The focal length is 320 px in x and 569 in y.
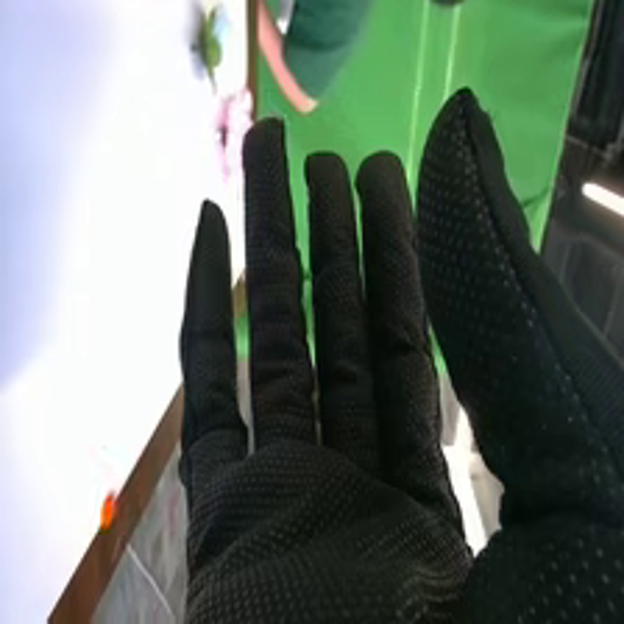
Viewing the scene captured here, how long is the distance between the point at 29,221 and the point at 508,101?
4.954 feet

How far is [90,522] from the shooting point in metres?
0.20

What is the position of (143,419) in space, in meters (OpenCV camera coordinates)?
(-0.133, 0.048, 0.243)

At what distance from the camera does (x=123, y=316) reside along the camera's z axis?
0.22m

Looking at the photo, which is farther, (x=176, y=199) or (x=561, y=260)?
(x=561, y=260)

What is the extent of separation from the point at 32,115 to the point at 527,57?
5.049 feet

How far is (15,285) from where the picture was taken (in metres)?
0.14

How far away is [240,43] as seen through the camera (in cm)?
39.3

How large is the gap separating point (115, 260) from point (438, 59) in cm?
132.4

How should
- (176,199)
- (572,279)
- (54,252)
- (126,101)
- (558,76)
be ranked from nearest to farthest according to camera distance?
(54,252) → (126,101) → (176,199) → (558,76) → (572,279)

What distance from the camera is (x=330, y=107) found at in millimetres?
1339

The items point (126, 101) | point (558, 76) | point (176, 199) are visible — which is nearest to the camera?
point (126, 101)

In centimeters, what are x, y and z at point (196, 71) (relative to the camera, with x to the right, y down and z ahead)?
(-11.1, -12.6, 29.3)

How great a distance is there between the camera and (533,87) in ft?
4.09

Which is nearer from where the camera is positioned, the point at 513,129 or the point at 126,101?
the point at 126,101

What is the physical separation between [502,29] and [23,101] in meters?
1.49

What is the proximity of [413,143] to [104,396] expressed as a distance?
4.304 feet

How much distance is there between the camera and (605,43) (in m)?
2.08

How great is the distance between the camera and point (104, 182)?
19.1 cm

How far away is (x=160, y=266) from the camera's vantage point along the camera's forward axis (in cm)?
25.5

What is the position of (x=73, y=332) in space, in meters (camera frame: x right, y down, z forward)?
(-0.136, 0.007, 0.176)

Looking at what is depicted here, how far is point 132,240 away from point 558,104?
1569 mm

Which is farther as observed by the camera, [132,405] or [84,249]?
[132,405]
